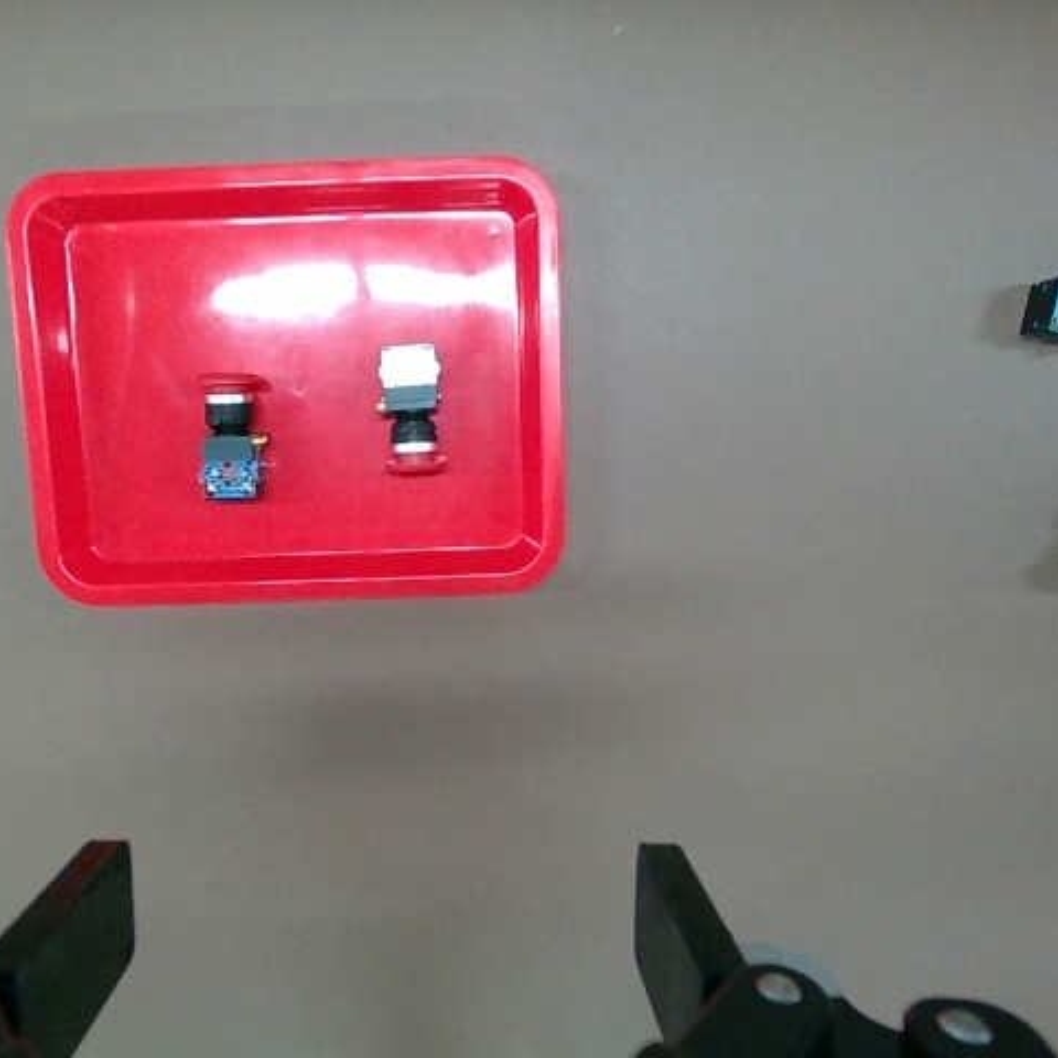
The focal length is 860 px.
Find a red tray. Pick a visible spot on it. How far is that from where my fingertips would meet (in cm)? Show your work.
Where the fingertips would meet: at (387, 861), depth ~ 16.4 cm
Red tray: at (157, 276), depth ~ 54.0 cm
Ahead = object depth - fingertip depth = 54.0 - 16.4 = 37.6 cm
Right of the fingertips ~ -17.0 cm
Down from the fingertips ~ -22.9 cm
Distance = sqrt(ahead**2 + right**2 + down**2) = sqrt(37.6**2 + (-17.0)**2 + (-22.9)**2) = 47.2 cm
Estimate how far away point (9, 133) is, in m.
0.528
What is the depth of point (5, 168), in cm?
53.1
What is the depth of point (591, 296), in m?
0.543
